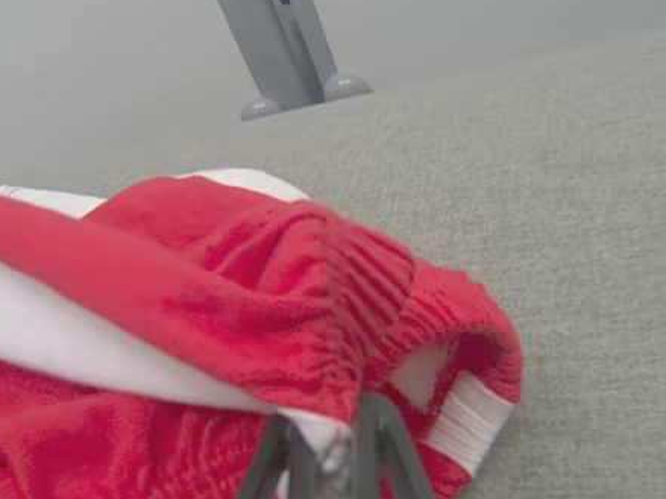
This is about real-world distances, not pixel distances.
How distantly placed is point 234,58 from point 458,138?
1.318 ft

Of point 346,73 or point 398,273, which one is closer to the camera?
point 398,273

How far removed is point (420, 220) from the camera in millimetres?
236

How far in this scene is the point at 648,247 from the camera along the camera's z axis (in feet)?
0.644

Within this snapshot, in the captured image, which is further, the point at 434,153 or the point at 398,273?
the point at 434,153

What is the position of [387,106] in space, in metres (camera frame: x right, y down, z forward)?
(0.022, -0.057, 0.315)

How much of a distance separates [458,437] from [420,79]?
501mm

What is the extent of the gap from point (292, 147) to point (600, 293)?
0.156 m

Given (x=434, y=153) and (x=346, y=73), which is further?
(x=346, y=73)

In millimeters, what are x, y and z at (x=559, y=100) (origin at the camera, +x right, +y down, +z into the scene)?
(80, -52, 274)

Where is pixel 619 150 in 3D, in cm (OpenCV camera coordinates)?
(8.8, -3.0, 23.7)

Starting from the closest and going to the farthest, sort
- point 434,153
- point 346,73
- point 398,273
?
point 398,273 < point 434,153 < point 346,73

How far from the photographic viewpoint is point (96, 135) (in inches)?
28.02

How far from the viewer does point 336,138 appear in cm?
30.3

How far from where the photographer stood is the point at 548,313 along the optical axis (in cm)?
18.7

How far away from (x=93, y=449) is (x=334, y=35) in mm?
537

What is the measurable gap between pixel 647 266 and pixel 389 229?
0.078 meters

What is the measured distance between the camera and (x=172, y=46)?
0.638 m

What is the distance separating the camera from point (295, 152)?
30.5cm

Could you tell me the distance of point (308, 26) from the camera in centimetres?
61.6

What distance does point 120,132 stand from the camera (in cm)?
70.3

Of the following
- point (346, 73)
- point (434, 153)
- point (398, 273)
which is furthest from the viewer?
point (346, 73)

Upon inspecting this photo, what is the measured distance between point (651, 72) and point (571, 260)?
0.107 metres
